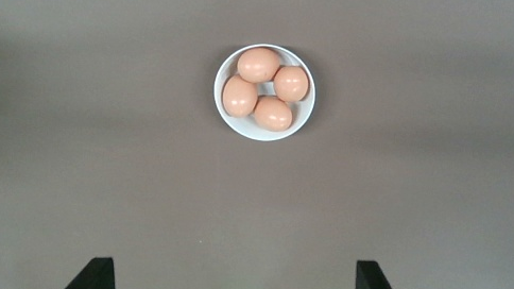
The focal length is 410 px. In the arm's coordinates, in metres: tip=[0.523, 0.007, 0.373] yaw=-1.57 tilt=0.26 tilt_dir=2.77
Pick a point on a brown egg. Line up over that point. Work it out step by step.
Brown egg: pixel (257, 64)
Spot straight below the gripper: (282, 68)
Error right in the image ≈ -0.028 m
Error up in the image ≈ 0.008 m
Image right, in the arm's axes = (cos(yaw), sin(yaw)) = (cos(-1.57), sin(-1.57)) = (0.001, -1.000)
Image up, in the arm's axes = (-sin(yaw), cos(yaw)) = (1.000, 0.001)
Move = error right · image right + error up · image up = -0.028 · (0.001, -1.000) + 0.008 · (1.000, 0.001) = (0.008, 0.028) m
Goal = tip + move = (0.523, 0.007) + (0.008, 0.028) = (0.531, 0.035) m
Distance to move = √(0.008² + 0.028²) = 0.029 m
Already lined up (within 0.02 m)? 0.029 ≥ 0.02, so no
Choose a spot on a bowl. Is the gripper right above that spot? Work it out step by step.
Bowl: pixel (245, 125)
Spot straight below the gripper: (282, 68)
Error right in the image ≈ -0.045 m
Error up in the image ≈ -0.073 m
Image right, in the arm's axes = (cos(yaw), sin(yaw)) = (cos(-1.57), sin(-1.57)) = (0.001, -1.000)
Image up, in the arm's axes = (-sin(yaw), cos(yaw)) = (1.000, 0.001)
Move = error right · image right + error up · image up = -0.045 · (0.001, -1.000) + (-0.073) · (1.000, 0.001) = (-0.073, 0.045) m
Goal = tip + move = (0.523, 0.007) + (-0.073, 0.045) = (0.450, 0.052) m
Distance to move = √((-0.073)² + 0.045²) = 0.086 m
Lined up (within 0.02 m)? 0.086 ≥ 0.02, so no
